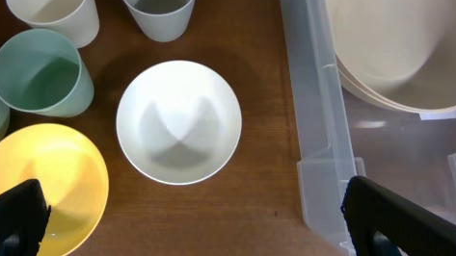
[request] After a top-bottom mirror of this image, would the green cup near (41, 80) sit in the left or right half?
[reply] Left
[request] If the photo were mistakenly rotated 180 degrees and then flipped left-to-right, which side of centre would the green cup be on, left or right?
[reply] Left
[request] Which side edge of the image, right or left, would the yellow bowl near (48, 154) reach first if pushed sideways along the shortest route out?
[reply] Left
